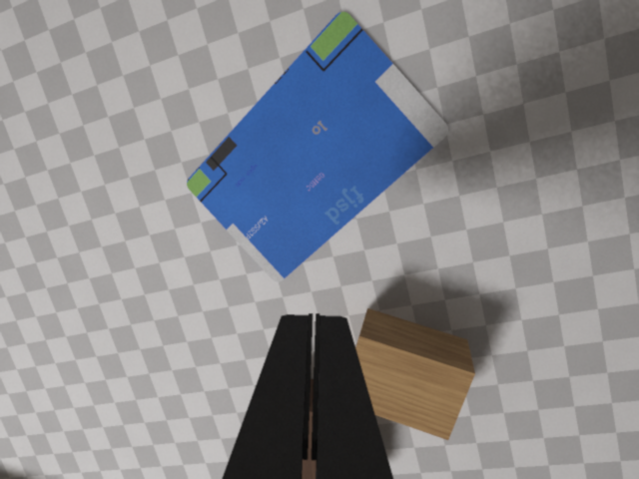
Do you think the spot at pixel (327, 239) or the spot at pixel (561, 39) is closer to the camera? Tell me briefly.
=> The spot at pixel (561, 39).
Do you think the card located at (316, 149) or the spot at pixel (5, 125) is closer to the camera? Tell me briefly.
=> The card located at (316, 149).
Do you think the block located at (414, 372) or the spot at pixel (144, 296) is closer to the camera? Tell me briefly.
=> The block located at (414, 372).
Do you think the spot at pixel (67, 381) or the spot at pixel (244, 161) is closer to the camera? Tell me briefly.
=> The spot at pixel (244, 161).
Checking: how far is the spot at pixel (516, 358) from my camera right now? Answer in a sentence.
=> The camera is 6.3 inches from the spot at pixel (516, 358).
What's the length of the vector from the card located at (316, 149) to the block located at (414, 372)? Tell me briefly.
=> Just about 3.3 inches.
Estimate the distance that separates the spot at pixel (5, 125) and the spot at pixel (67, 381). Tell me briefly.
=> About 4.7 inches.
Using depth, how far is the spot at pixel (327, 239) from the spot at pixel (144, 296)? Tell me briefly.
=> About 3.4 inches apart.
